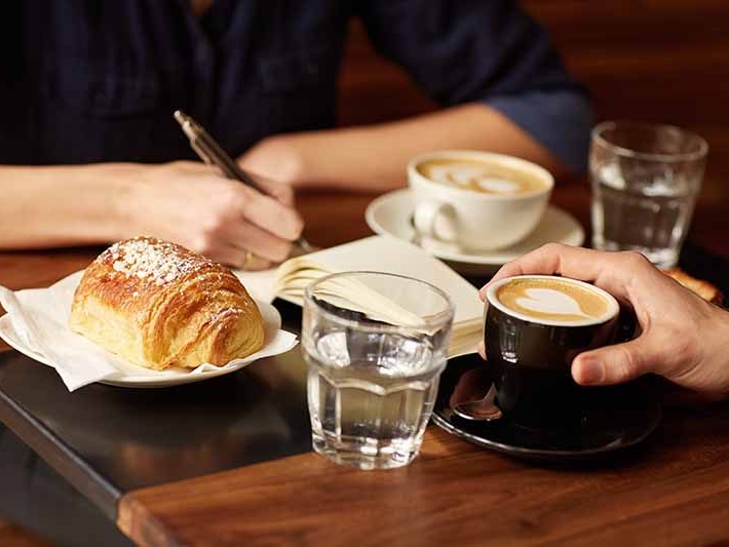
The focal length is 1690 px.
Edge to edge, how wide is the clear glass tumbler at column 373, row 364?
7.6 cm

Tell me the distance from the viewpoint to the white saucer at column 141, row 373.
99.0 cm

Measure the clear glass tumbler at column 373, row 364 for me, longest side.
10.9 cm

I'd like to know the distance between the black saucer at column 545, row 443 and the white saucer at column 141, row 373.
23.8 cm

